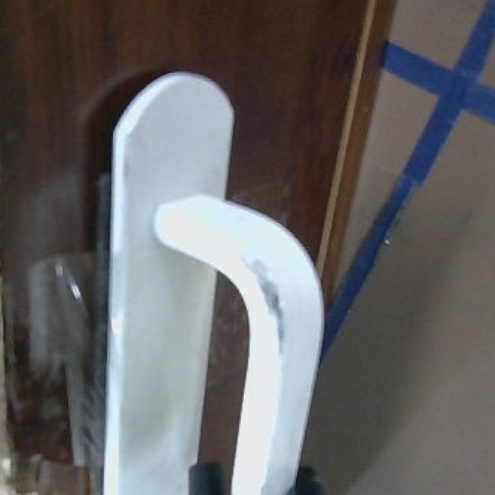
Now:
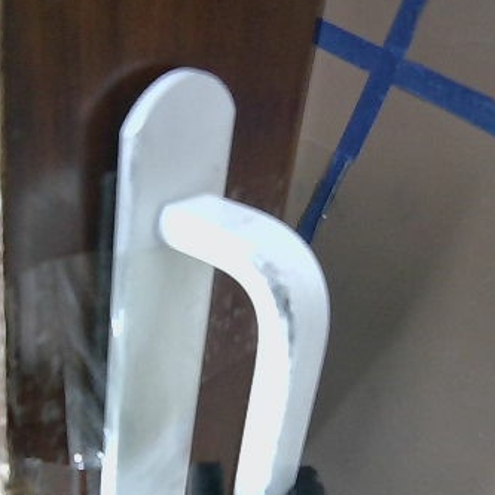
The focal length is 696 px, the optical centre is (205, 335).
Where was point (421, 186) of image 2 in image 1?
[491, 213]
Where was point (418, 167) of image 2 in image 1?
[489, 193]
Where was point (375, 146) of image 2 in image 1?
[443, 171]
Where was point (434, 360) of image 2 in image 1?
out of view
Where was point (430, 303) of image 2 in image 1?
out of view
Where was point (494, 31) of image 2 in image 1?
out of view
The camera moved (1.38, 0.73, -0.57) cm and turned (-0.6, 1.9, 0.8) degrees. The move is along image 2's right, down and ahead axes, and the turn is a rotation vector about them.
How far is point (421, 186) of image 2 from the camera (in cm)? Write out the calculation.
In image 1: (491, 213)
Lens distortion: small
Without the rotation = (491, 213) rotated by (0.6, -1.9, -0.8) degrees = (463, 203)
Disparity in x = 463 − 421 = 42 px
Pixels from centre = 463 − 205 = 258 px
Depth = (focal length × move right − pixels from centre × move ahead) ÷ disparity = (696 × 1.38 − 258 × (-0.57)) ÷ 42 = (960.48 − (-147.06)) ÷ 42 = 1107.54 ÷ 42 = 26.4 cm
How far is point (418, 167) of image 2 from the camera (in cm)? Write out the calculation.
In image 1: (489, 193)
Lens distortion: small
Without the rotation = (489, 193) rotated by (0.6, -1.9, -0.8) degrees = (461, 184)
Disparity in x = 461 − 418 = 43 px
Pixels from centre = 461 − 205 = 256 px
Depth = (focal length × move right − pixels from centre × move ahead) ÷ disparity = (696 × 1.38 − 256 × (-0.57)) ÷ 43 = (960.48 − (-145.92)) ÷ 43 = 1106.4 ÷ 43 = 25.7 cm
